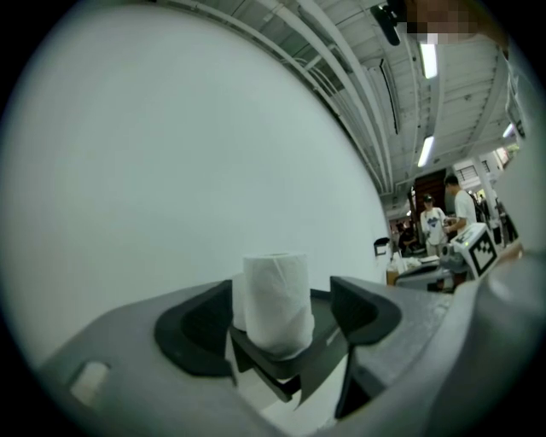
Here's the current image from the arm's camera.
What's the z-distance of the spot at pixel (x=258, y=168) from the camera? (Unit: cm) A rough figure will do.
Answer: 25 centimeters
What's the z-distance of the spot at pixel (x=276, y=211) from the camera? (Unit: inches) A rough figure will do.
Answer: 10 inches
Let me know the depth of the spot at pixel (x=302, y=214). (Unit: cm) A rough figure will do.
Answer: 33 centimeters
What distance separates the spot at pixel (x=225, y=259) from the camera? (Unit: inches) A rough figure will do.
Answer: 7 inches
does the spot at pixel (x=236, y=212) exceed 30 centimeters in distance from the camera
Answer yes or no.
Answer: no
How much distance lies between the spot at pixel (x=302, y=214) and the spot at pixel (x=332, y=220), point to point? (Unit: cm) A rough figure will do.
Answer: 18 centimeters
